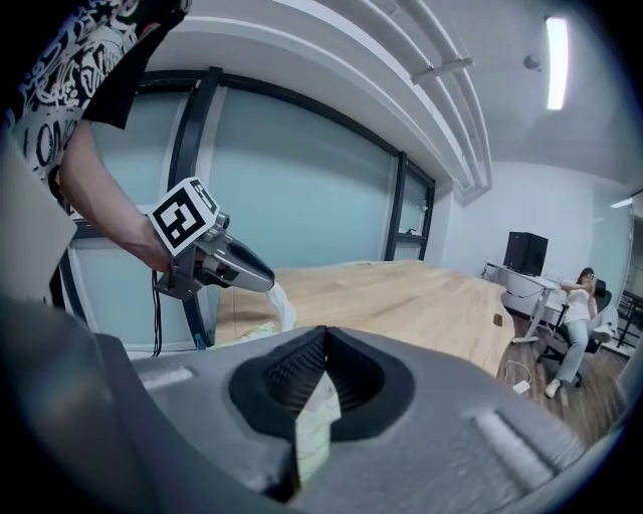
- point (441, 293) vs point (373, 158) farther: point (373, 158)
- point (418, 230) vs point (442, 300) farther: point (418, 230)
- point (415, 166) vs point (348, 131) farther: point (415, 166)
- point (210, 153) camera distance: 64.5 cm
